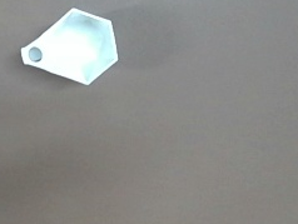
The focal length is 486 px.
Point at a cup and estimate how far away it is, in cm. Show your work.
Pixel: (70, 47)
Endpoints: (42, 33), (117, 59)
Apparent size = sqrt((117 - 42)^2 + (59 - 33)^2) = 79 px
Real size ≈ 9.4 cm
Distance = focal length * real size / apparent size = 486 * 9.4 / 79 = 57.8 cm
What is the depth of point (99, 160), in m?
0.659
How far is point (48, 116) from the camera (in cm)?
65.2
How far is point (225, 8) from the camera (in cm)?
62.6
